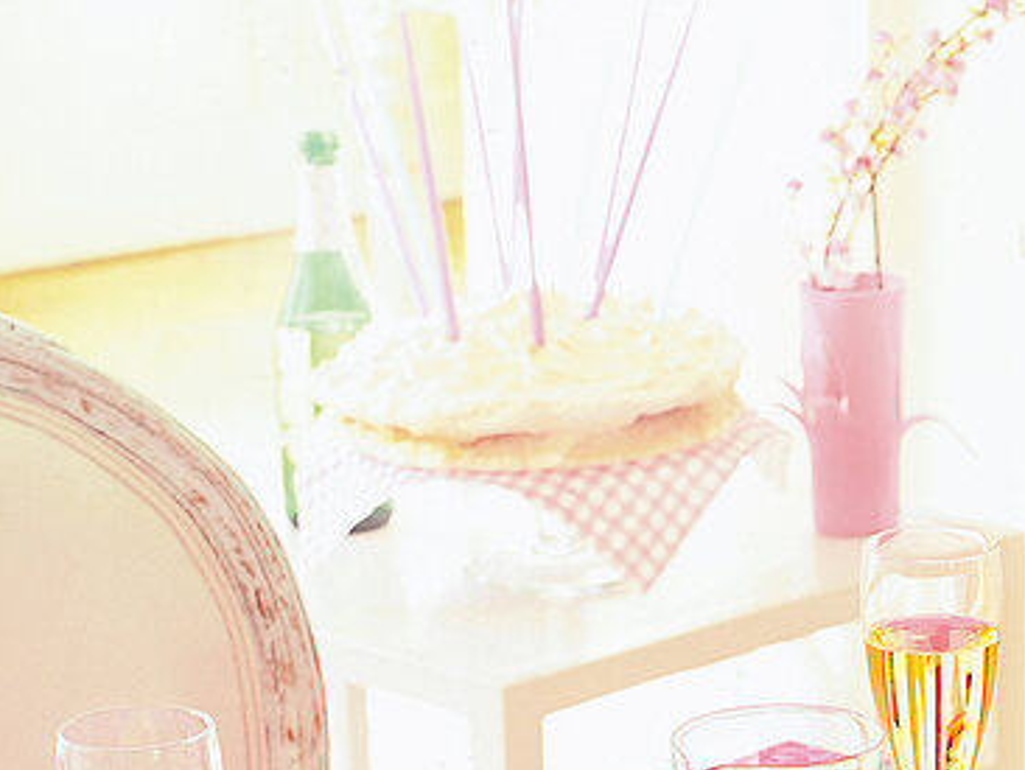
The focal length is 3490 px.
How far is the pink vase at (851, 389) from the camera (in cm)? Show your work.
Opposite edges: (851, 272), (851, 539)
Physical size ≈ 20.7 cm
Size in pixels = 539 - 272 = 267 px
Depth = focal length · physical size / size in pixels = 3490 · 20.7 / 267 = 270.6 cm
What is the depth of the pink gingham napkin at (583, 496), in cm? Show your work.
Opposite edges: (305, 482), (745, 458)
Physical size ≈ 31.8 cm
Size in pixels = √((745 - 305)² + (482 - 458)²) = 441 px
Depth = focal length · physical size / size in pixels = 3490 · 31.8 / 441 = 251.7 cm
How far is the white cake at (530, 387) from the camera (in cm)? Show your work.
Opposite edges: (321, 390), (741, 358)
Physical size ≈ 29.9 cm
Size in pixels = √((741 - 321)² + (390 - 358)²) = 421 px
Depth = focal length · physical size / size in pixels = 3490 · 29.9 / 421 = 247.9 cm
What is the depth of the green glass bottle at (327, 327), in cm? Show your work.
Opposite edges: (338, 138), (292, 523)
Physical size ≈ 33.3 cm
Size in pixels = √((338 - 292)² + (523 - 138)²) = 388 px
Depth = focal length · physical size / size in pixels = 3490 · 33.3 / 388 = 299.5 cm
